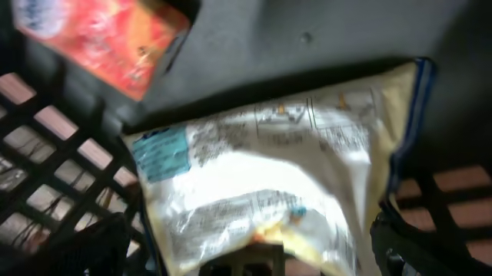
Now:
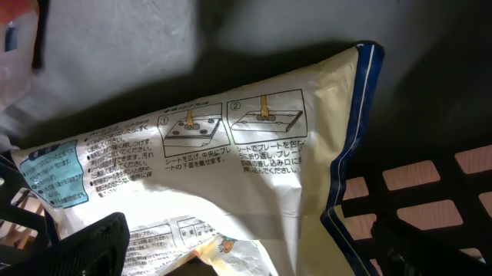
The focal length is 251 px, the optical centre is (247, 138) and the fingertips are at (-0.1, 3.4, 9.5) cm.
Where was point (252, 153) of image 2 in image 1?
[330, 135]
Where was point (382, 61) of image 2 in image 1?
[436, 73]
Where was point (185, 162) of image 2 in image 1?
[274, 140]
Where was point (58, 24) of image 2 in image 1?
[193, 37]
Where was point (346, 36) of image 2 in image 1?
[406, 52]
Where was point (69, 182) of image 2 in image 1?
[174, 156]
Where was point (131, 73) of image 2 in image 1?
[234, 76]
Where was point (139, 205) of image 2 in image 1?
[234, 173]
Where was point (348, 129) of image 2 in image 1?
[407, 125]
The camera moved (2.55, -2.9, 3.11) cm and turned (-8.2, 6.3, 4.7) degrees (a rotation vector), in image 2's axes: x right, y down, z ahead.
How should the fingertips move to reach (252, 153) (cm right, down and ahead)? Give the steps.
Match in image 1: (330, 135)
Lens distortion: small
With the camera's turn undone = (330, 135) rotated by (8.2, -6.3, -4.7) degrees = (299, 94)
Parallax in y = 94 - 153 = -59 px
Pixels from centre = 94 - 138 = -44 px
Depth = (focal length × move down - pixels from centre × move ahead) / parallax = (251 × (-2.9) - (-44) × 3.11) / (-59) = (-727.9 - (-136.84)) / (-59) = -591.06 / (-59) = 10.0 cm
Right of the camera = (x - centre x) × depth / focal length = (252 - 247) × 10.0 / 251 = 0.2 cm
Down from the camera = (y - centre y) × depth / focal length = (153 - 138) × 10.0 / 251 = 0.6 cm
Offset = (right, down, depth) - fingertips = (0.2, 0.6, 10.0) - (-0.1, 3.4, 9.5) = (0.3, -2.8, 0.5) cm
Between the fingers? no
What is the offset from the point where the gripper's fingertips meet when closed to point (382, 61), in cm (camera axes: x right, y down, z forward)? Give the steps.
Match in image 1: (436, 73)
Lens distortion: small
With the camera's turn undone = (436, 73) rotated by (8.2, -6.3, -4.7) degrees = (397, 25)
Parallax in y = 25 - 61 = -36 px
Pixels from centre = 25 - 138 = -113 px
Depth = (focal length × move down - pixels from centre × move ahead) / parallax = (251 × (-2.9) - (-113) × 3.11) / (-36) = (-727.9 - (-351.43)) / (-36) = -376.47 / (-36) = 10.5 cm
Right of the camera = (x - centre x) × depth / focal length = (382 - 247) × 10.5 / 251 = 5.6 cm
Down from the camera = (y - centre y) × depth / focal length = (61 - 138) × 10.5 / 251 = -3.2 cm
Offset = (right, down, depth) - fingertips = (5.6, -3.2, 10.5) - (-0.1, 3.4, 9.5) = (5.7, -6.6, 1.0) cm
Between the fingers? no
